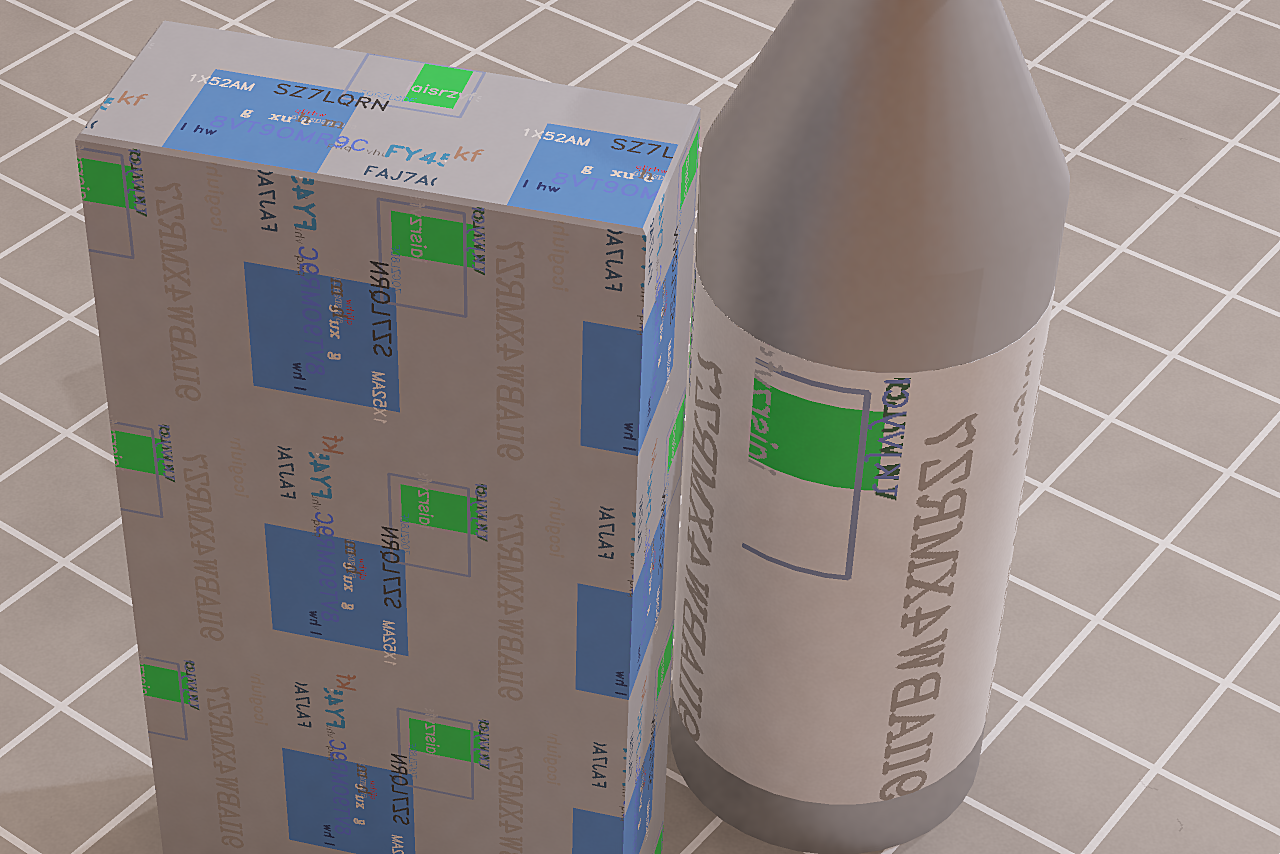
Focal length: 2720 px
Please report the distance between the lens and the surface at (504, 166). 16 inches
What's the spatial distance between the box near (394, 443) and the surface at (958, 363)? 4 inches
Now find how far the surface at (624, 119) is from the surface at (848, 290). 2 inches
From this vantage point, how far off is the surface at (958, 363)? 19 inches
